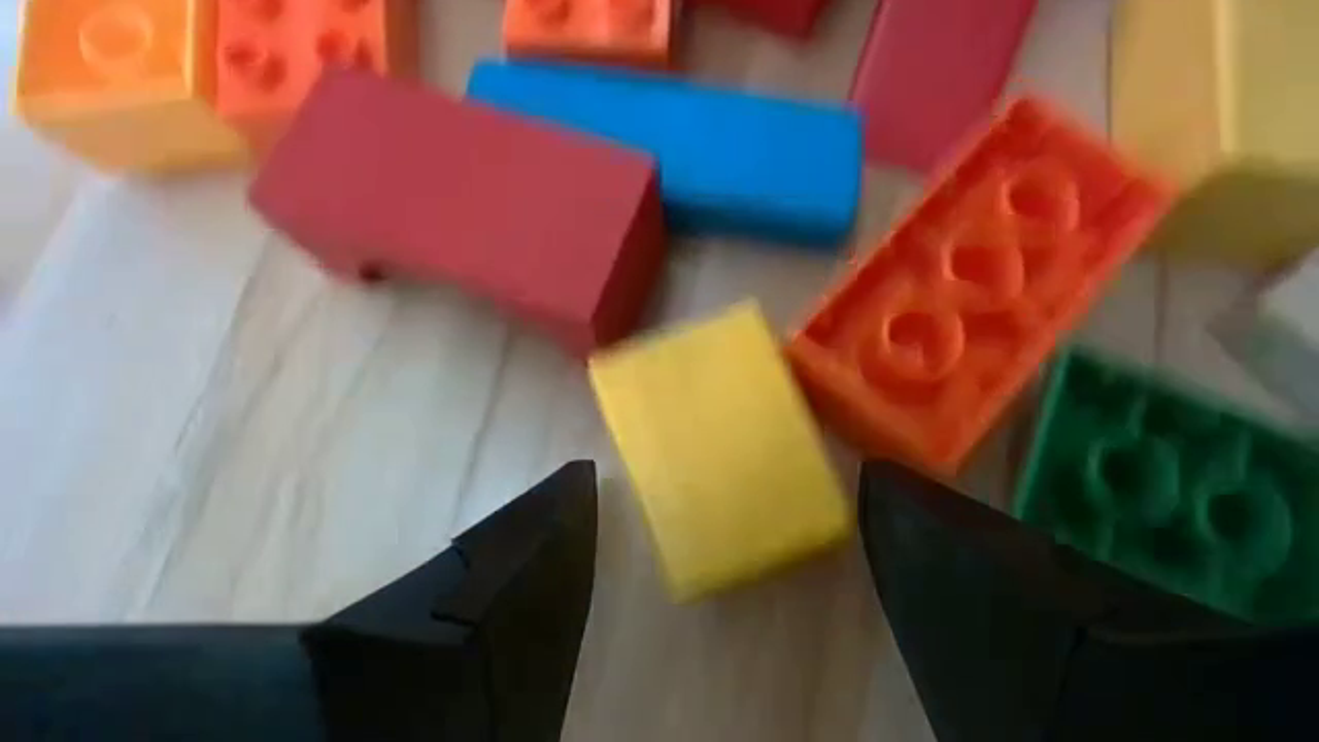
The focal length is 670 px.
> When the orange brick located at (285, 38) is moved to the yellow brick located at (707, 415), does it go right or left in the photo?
Right
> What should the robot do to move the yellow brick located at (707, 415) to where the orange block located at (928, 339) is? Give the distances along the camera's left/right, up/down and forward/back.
Right: 0.036 m, up: 0.012 m and forward: 0.005 m
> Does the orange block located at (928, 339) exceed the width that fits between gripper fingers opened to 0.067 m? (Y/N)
N
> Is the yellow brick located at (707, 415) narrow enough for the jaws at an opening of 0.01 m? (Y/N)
N
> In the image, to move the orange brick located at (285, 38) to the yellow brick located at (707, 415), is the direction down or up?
Down
